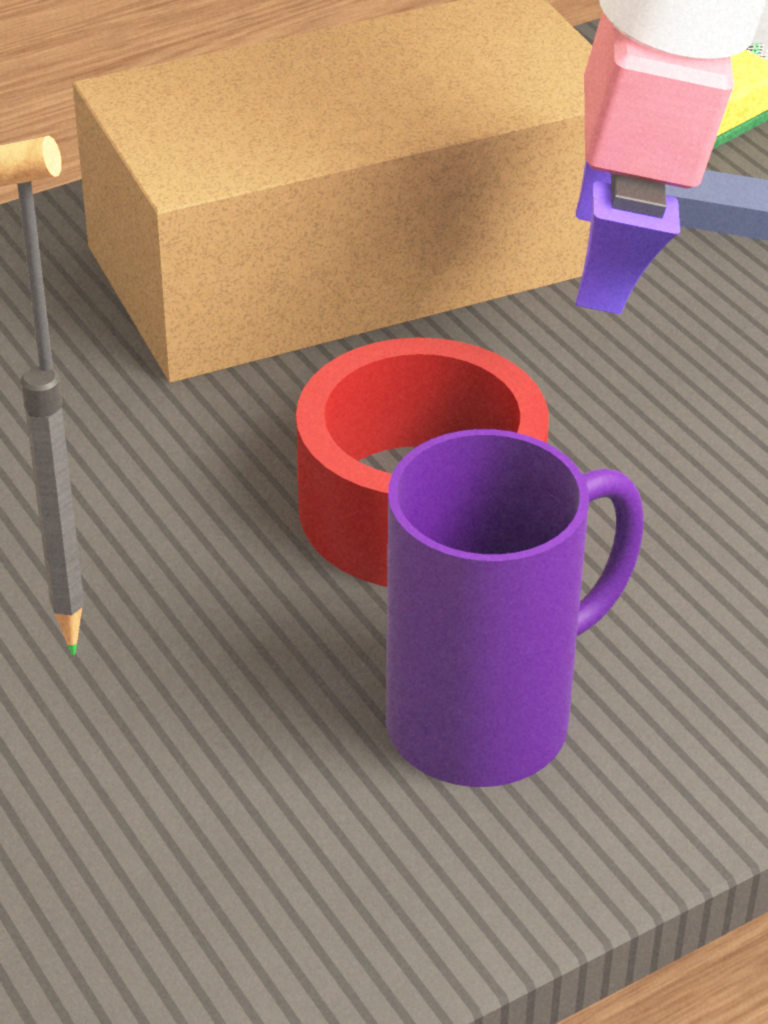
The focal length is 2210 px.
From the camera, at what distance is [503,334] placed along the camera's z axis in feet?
3.194

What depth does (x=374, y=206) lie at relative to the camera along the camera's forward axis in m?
0.931

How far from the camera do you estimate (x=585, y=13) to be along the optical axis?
272.1cm

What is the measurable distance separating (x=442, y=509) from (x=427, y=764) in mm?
90

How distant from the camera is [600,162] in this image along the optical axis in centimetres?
80.5

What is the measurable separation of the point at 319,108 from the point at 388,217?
0.188ft

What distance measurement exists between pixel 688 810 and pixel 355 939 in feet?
0.421

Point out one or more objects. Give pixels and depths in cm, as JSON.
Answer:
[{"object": "box", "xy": [337, 179], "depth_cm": 91.4}, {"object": "pencil", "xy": [54, 497], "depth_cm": 61.6}]

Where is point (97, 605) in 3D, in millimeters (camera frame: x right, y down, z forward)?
(-109, 36, 843)

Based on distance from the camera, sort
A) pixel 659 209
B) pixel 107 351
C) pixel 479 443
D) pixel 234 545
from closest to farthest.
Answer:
pixel 479 443 → pixel 659 209 → pixel 234 545 → pixel 107 351

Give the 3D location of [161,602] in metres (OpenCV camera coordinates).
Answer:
(-0.085, 0.035, 0.844)

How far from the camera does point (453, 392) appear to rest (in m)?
0.893

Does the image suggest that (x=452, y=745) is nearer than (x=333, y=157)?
Yes

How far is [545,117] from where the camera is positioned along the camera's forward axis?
3.096 ft

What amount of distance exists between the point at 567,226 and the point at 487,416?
0.442 feet

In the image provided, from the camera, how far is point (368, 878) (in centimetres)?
74.4

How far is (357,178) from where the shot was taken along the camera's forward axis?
91.8 centimetres

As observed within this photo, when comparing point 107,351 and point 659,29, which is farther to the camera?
point 107,351
